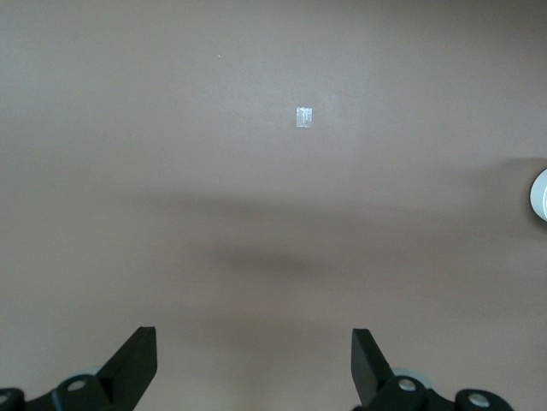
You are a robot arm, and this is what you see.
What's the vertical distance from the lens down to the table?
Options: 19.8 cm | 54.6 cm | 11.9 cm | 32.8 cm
54.6 cm
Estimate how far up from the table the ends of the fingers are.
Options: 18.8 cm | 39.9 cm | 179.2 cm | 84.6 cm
39.9 cm
